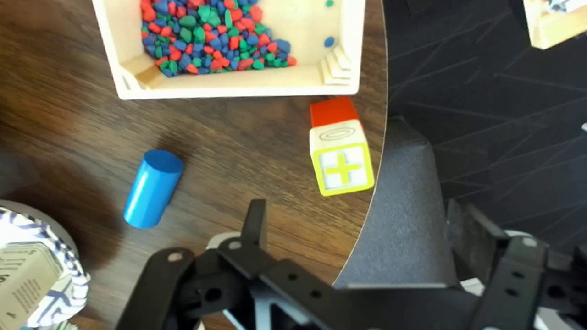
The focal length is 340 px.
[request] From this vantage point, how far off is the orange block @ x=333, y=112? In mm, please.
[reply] 227 mm.
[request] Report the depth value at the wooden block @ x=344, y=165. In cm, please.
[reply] 19.0 cm.
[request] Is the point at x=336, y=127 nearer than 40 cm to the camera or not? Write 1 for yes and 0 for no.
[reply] 1
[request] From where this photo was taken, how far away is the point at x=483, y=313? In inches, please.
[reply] 2.9 in.
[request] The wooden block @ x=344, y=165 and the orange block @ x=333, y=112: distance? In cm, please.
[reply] 5.2 cm.
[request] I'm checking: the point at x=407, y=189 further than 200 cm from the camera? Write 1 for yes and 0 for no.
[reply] 0
